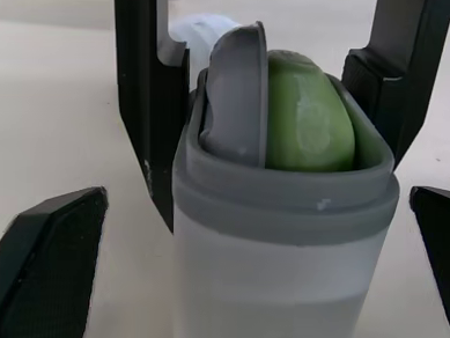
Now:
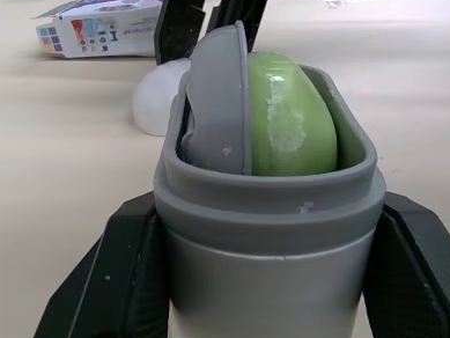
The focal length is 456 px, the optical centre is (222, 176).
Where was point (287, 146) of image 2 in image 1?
moved
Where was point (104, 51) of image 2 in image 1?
out of view
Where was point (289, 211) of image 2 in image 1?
moved
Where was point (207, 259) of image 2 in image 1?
on the gripper
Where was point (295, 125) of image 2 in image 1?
moved
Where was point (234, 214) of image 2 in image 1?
moved
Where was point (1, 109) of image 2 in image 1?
out of view
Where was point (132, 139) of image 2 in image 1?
hidden
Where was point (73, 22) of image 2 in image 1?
out of view
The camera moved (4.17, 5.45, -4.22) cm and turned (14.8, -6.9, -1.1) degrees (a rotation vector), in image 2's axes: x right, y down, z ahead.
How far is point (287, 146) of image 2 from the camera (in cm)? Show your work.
In image 1: it moved, so can't triangulate
Estimated depth ≈ 7.9 cm
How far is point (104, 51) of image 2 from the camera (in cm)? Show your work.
In image 1: out of view, so can't triangulate
Estimated depth ≈ 36.8 cm
